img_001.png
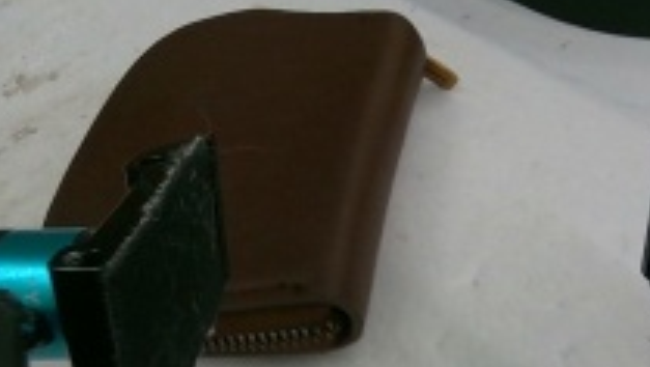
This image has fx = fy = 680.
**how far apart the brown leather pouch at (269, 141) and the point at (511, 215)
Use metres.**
0.067 metres

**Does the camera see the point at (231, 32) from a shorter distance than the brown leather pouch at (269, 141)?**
No

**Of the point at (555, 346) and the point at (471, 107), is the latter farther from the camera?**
Yes

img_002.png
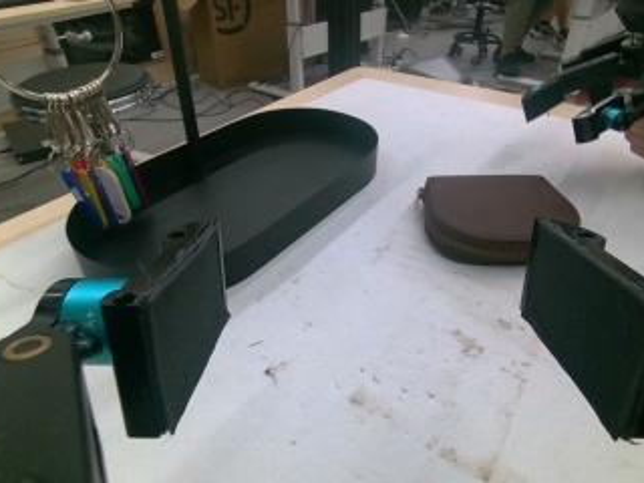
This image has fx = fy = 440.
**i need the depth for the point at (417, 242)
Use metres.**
0.336 metres

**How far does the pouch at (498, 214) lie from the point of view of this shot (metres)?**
0.312 metres

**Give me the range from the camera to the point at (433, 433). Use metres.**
0.212 metres

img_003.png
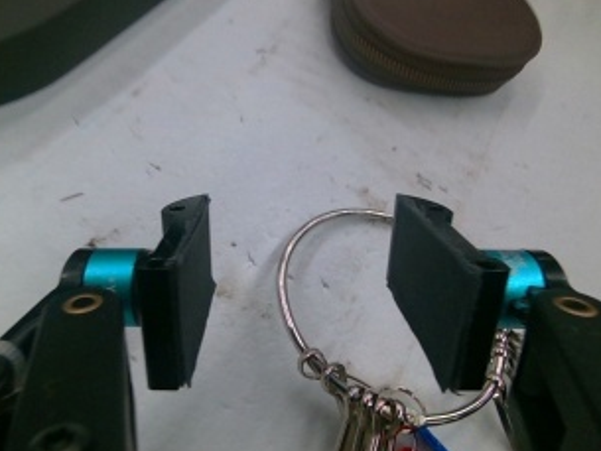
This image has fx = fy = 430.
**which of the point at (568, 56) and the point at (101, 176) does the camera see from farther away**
The point at (568, 56)

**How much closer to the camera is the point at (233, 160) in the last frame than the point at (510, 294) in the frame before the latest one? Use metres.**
0.102 metres

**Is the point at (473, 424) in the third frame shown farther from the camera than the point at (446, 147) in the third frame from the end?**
No

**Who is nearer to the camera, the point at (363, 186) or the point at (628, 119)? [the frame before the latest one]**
The point at (628, 119)

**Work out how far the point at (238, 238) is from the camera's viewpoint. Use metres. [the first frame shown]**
0.151 metres

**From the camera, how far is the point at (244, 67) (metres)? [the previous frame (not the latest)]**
2.582 metres

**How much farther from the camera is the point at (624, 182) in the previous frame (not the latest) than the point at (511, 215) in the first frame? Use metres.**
0.225 metres

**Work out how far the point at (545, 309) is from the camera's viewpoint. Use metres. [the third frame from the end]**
0.156 metres

